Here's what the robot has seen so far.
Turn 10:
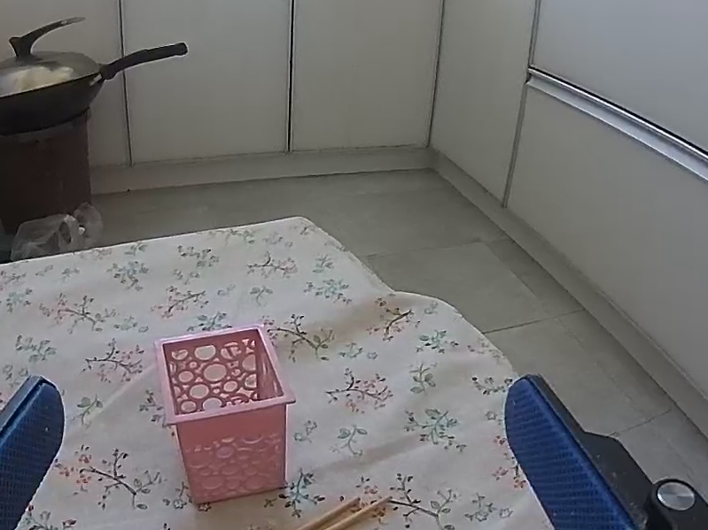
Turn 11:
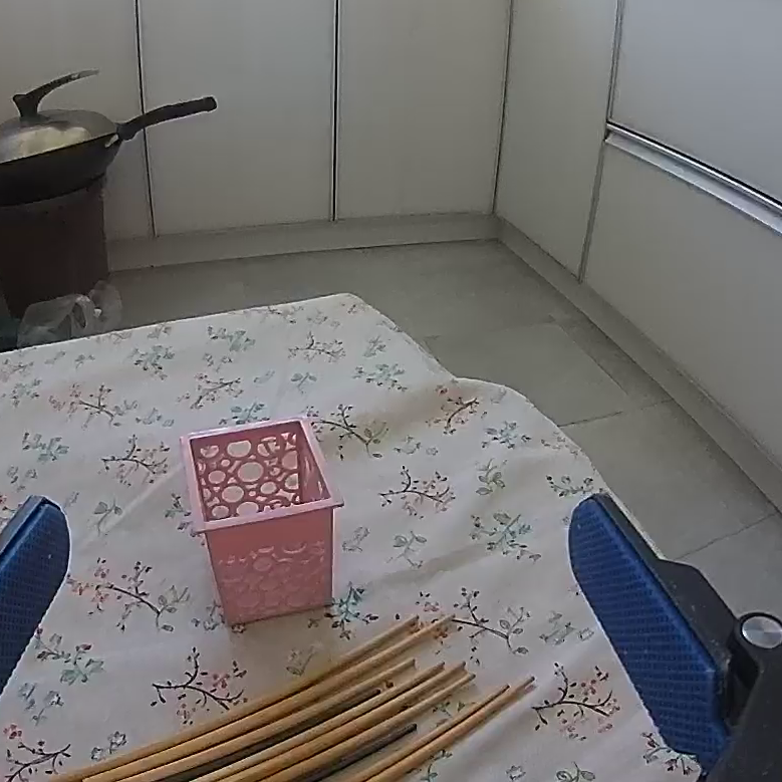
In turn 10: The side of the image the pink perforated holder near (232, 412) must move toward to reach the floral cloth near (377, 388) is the right.
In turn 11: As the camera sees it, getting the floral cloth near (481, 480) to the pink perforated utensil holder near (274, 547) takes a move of 0.146 m left, 0.003 m down and 0.133 m back.
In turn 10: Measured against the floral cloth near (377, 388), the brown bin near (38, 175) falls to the left in the image.
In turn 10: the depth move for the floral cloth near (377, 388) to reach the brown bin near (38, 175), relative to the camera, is farther
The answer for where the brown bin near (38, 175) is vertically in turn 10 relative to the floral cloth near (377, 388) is up.
